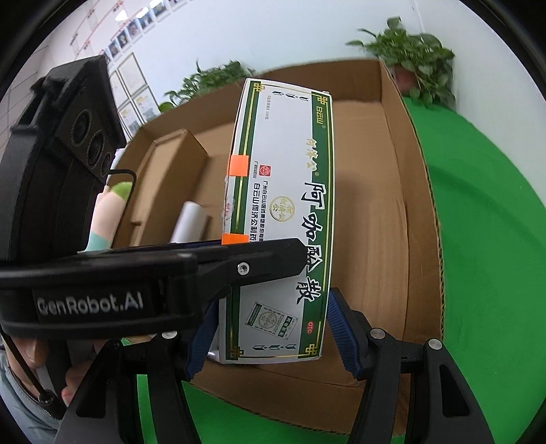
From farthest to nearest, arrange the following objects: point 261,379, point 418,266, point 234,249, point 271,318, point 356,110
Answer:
point 356,110
point 261,379
point 418,266
point 271,318
point 234,249

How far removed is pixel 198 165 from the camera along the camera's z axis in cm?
27.2

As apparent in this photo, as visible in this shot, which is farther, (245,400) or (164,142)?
(164,142)

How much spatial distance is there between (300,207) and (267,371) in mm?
140

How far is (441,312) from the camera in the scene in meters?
0.072

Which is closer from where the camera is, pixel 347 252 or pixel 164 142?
pixel 347 252

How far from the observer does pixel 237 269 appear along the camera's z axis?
7.3 centimetres

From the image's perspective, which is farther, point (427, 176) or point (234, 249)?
point (427, 176)

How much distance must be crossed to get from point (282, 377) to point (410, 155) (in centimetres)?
20.6

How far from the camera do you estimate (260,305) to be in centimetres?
9.6

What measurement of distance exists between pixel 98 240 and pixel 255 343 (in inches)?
10.36

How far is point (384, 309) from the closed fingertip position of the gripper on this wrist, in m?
0.087

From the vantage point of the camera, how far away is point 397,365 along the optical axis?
0.164 ft

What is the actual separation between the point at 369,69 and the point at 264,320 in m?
0.280

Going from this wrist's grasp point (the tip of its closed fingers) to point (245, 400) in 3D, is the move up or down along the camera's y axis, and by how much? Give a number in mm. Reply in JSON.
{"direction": "down", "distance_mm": 78}

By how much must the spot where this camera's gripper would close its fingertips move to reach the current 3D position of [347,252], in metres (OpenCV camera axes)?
(0.060, -0.024, 0.037)

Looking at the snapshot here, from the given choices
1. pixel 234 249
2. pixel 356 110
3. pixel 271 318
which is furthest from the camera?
pixel 356 110

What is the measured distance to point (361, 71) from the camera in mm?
179

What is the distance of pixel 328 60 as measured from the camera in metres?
0.179

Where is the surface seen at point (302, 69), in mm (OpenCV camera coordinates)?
(37, -212, 200)

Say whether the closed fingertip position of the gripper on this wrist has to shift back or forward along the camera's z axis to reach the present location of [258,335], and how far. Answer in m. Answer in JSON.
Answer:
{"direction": "back", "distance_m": 0.036}

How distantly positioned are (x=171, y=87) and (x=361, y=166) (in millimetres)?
1388

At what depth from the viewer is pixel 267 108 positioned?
0.098 metres

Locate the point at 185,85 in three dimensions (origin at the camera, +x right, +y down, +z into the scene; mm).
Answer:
(-456, -785, 802)

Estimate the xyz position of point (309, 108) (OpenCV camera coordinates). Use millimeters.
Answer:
(20, -74, 103)

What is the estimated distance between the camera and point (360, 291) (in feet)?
0.495

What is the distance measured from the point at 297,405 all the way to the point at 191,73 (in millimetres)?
1408
